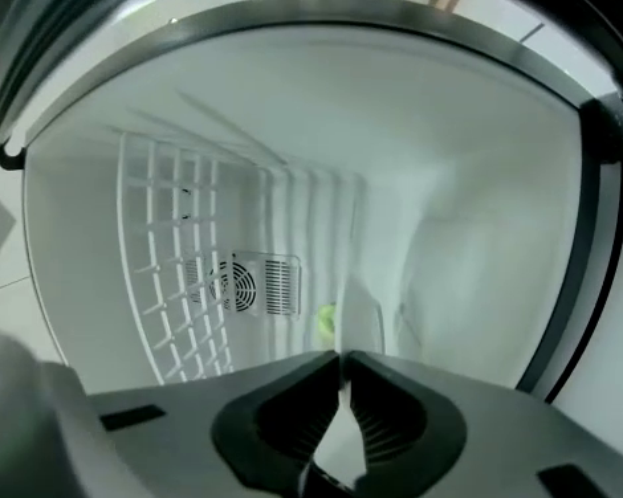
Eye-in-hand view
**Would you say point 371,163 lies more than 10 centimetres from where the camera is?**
yep

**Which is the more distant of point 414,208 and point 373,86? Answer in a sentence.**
Between point 414,208 and point 373,86, the greater distance from the camera belongs to point 414,208.

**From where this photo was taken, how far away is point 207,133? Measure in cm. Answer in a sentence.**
Seen from the camera, point 207,133 lies at a depth of 14.0 centimetres.

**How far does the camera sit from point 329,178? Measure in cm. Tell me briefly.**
Point 329,178 appears at a camera distance of 25.9 centimetres.

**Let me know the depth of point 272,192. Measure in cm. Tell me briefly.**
Along the camera's viewing axis, point 272,192 is 27.7 centimetres out.

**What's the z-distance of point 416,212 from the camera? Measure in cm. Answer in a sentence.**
As far as I can tell, point 416,212 is 22.8 centimetres from the camera.

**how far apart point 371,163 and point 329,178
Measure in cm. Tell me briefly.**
As the crow flies, point 371,163 to point 329,178 is 7.7 centimetres.

